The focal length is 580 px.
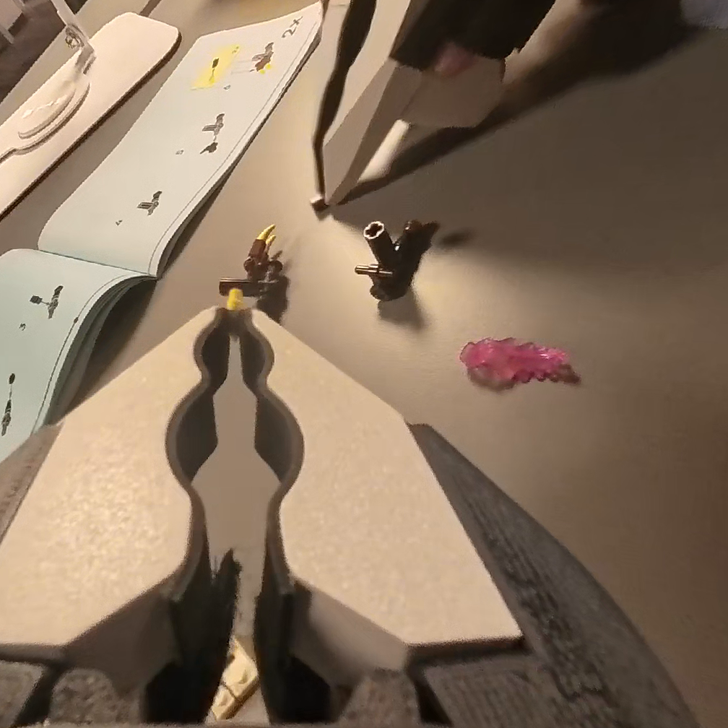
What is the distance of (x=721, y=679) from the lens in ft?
0.431

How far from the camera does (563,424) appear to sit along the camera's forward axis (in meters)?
0.169

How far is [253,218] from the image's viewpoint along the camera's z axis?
0.269 metres

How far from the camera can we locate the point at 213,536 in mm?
185

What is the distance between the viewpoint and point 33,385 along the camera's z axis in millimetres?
249

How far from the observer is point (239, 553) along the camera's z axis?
179 mm

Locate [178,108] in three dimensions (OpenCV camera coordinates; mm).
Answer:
(-123, -163, 359)

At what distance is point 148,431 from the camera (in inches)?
3.48

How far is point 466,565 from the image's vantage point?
3.05 inches

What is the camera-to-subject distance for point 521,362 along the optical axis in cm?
17.8
